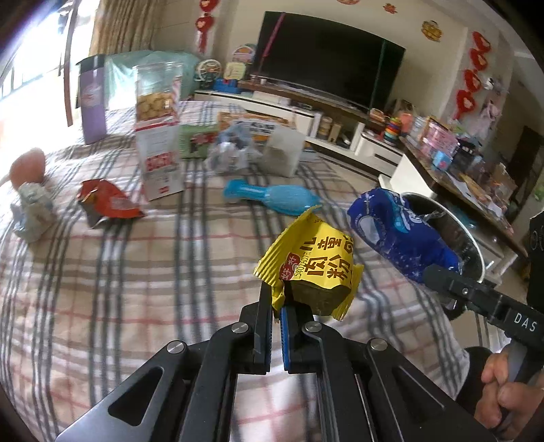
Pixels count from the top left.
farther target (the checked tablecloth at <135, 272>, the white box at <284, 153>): the white box
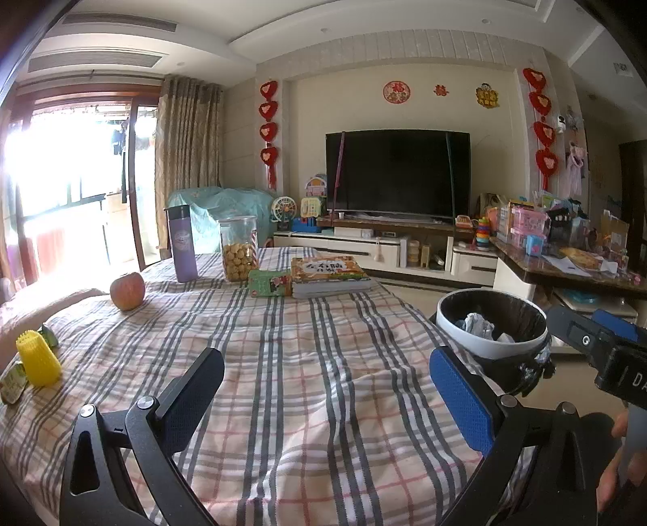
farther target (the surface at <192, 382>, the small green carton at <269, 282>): the small green carton at <269, 282>
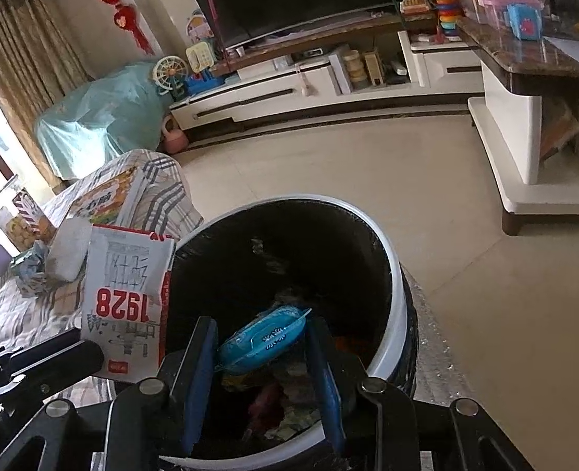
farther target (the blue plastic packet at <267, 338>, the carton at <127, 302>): the carton
